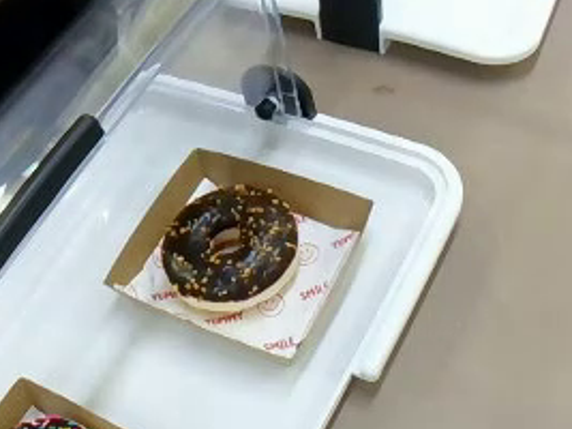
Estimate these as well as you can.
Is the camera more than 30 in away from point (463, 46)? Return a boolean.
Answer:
false
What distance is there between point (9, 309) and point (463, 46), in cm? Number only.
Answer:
40.5
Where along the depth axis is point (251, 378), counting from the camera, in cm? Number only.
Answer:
47.7
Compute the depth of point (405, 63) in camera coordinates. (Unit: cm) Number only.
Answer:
64.0
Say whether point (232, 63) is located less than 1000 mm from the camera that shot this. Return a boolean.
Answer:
true
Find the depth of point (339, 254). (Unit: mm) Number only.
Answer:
509
